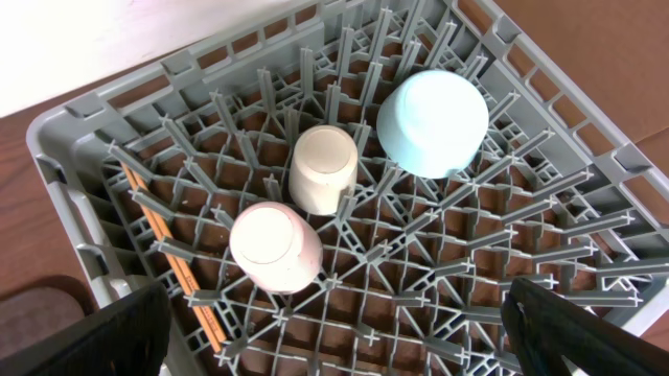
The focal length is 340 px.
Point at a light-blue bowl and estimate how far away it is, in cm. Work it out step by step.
Pixel: (433, 113)
Edges: (396, 162), (473, 85)
Size in the image = sqrt((473 - 396)^2 + (162 - 85)^2) = 109 px
Actual size ≈ 11.1 cm
Depth = focal length * actual size / size in the image = 340 * 11.1 / 109 = 34.6 cm
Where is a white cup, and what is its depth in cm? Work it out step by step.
Pixel: (324, 165)
Edges: (291, 165), (356, 175)
Size in the image = sqrt((356 - 291)^2 + (175 - 165)^2) = 66 px
Actual size ≈ 5.9 cm
Depth = focal length * actual size / size in the image = 340 * 5.9 / 66 = 30.4 cm
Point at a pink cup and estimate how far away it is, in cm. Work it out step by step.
Pixel: (275, 241)
Edges: (248, 275), (304, 219)
Size in the image = sqrt((304 - 248)^2 + (275 - 219)^2) = 79 px
Actual size ≈ 5.8 cm
Depth = focal length * actual size / size in the image = 340 * 5.8 / 79 = 25.0 cm
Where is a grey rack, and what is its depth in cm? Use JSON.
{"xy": [201, 119], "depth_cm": 41.3}
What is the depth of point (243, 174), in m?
0.395
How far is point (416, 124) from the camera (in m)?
0.333
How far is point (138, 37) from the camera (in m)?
0.406
